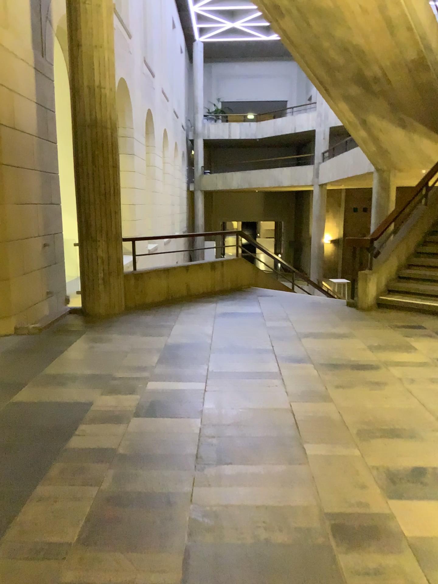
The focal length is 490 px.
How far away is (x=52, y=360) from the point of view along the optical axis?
13.9 ft

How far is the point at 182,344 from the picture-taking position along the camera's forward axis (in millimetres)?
4742

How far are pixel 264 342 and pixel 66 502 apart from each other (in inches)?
111

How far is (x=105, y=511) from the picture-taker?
7.13 ft

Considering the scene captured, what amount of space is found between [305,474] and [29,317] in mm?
3514

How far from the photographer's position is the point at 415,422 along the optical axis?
305cm

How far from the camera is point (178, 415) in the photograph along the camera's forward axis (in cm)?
315

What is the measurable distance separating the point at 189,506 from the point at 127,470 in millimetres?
447

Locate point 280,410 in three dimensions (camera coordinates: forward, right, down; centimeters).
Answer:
(322, 41, 83)

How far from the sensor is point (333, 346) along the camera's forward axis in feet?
15.1

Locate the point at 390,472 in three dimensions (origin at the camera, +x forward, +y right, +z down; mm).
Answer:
(2484, 880, 955)

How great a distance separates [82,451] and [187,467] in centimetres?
61

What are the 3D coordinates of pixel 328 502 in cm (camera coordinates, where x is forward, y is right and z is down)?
(223, 51, 99)

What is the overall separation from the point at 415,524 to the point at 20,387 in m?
2.78

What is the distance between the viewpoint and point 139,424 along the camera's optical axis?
3.01m

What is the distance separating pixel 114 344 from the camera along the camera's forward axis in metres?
4.74

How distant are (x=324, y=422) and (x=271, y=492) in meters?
0.86

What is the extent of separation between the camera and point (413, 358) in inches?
169
